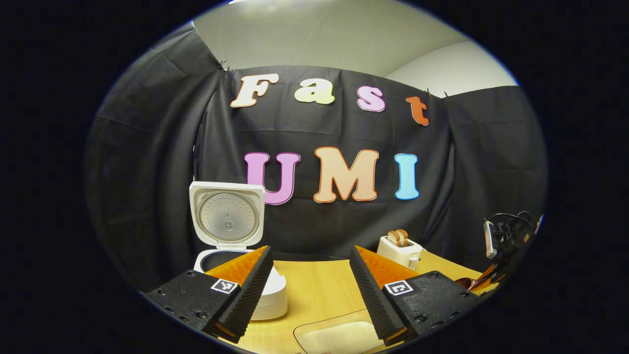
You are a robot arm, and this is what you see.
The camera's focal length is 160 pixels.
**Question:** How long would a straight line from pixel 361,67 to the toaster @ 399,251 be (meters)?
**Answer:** 2.254 meters

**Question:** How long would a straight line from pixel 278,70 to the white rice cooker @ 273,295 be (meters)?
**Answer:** 1.237 meters

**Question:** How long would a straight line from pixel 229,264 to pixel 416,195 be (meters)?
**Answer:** 0.989 meters

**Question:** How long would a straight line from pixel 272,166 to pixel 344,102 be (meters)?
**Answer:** 0.589 meters

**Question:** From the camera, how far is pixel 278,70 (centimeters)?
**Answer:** 79.3 centimeters

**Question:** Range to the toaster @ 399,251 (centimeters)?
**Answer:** 47.8 centimeters

